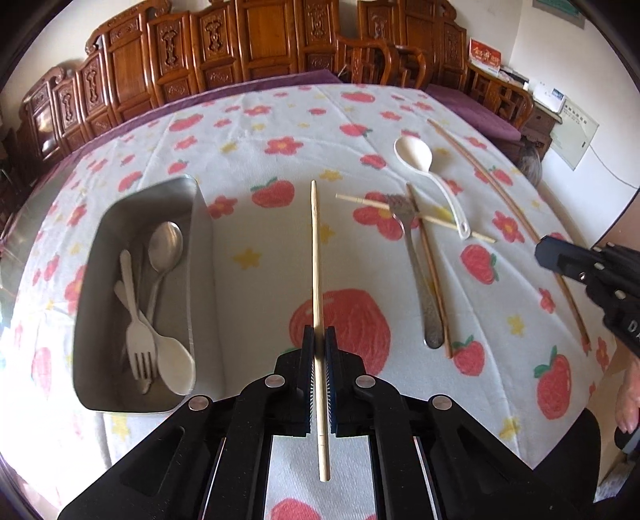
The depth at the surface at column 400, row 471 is 4 centimetres.
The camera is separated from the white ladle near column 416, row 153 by 29 centimetres.
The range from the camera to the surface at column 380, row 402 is 7 centimetres.
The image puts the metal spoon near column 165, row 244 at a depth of 20 centimetres.
